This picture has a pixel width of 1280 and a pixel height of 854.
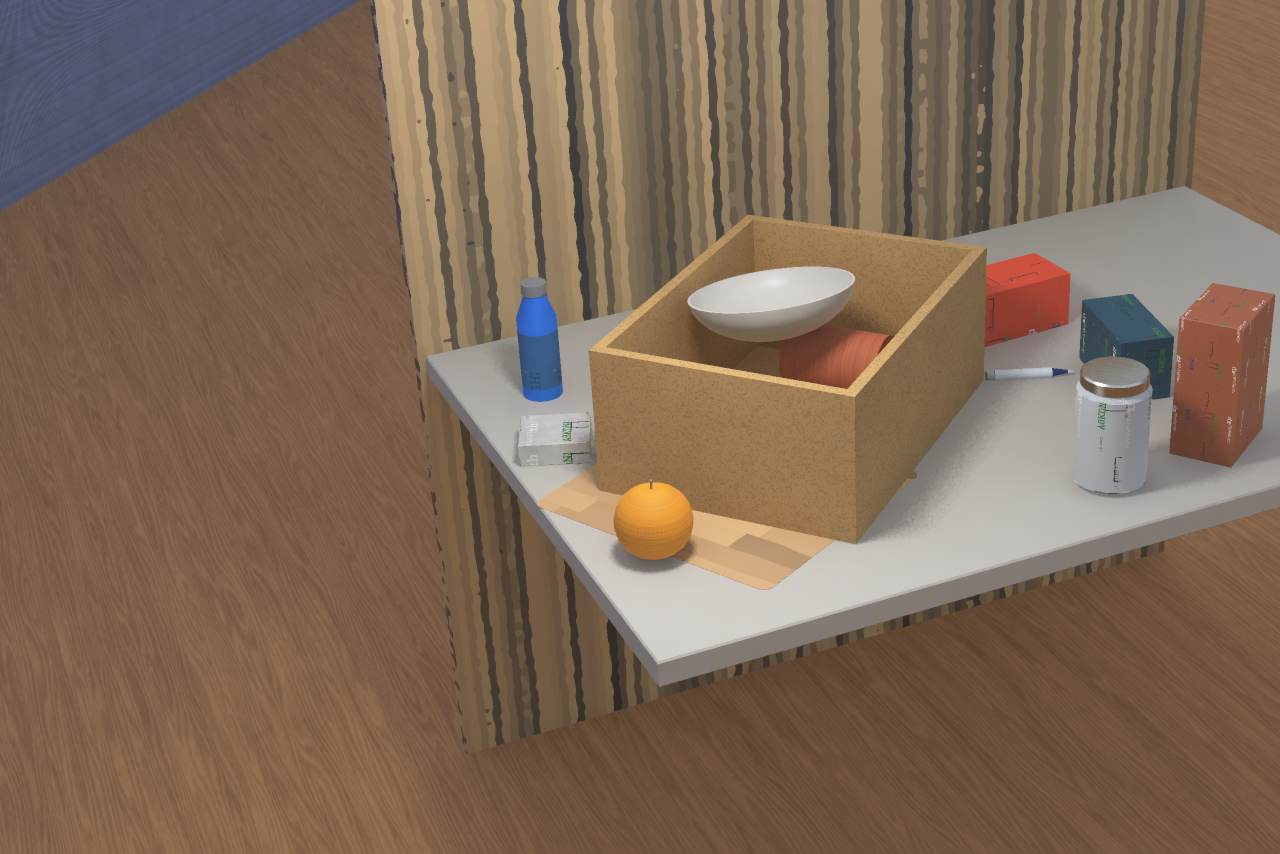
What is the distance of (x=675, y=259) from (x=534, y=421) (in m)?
0.412

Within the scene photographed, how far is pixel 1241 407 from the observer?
2111mm

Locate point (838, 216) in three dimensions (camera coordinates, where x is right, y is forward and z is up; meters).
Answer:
(0.264, 2.644, 0.280)

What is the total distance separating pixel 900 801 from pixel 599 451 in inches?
30.86

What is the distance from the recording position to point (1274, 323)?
2436 mm

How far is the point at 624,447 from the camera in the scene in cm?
212.4

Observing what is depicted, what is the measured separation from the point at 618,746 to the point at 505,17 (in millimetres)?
1032

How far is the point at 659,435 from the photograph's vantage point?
6.870 ft

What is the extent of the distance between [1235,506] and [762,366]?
1.958 ft

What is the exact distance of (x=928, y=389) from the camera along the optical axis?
2164mm

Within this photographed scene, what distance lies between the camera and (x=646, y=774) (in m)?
2.717

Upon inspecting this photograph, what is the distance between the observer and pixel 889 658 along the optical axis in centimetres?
292.6

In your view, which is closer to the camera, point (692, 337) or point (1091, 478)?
point (1091, 478)

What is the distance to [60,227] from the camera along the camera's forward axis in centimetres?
467.5

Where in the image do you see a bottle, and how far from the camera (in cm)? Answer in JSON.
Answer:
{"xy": [538, 343], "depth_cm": 232.9}

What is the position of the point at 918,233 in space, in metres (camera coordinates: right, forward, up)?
(0.379, 2.705, 0.263)

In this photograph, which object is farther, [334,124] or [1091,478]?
[334,124]

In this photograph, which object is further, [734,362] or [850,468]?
[734,362]
